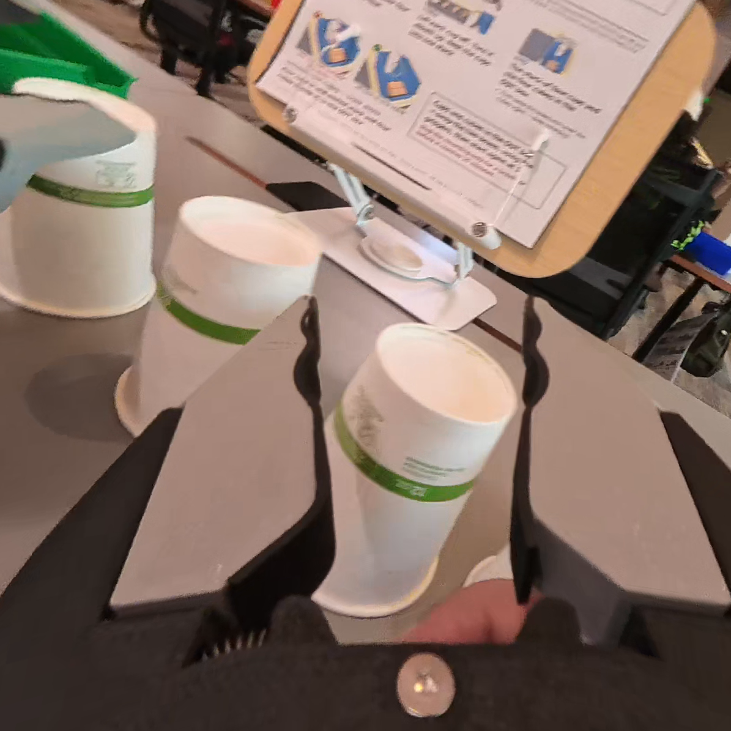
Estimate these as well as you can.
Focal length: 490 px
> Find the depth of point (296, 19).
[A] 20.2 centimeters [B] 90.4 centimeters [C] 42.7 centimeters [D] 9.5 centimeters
[C] 42.7 centimeters
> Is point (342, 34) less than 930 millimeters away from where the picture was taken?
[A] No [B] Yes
[B] Yes
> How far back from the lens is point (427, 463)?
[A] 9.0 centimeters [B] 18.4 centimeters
[B] 18.4 centimeters
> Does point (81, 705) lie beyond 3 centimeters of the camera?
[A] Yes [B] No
[A] Yes
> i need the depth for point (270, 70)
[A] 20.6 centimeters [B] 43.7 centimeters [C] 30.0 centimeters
[B] 43.7 centimeters
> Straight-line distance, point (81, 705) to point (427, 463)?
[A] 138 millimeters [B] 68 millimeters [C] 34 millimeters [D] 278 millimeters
[A] 138 millimeters
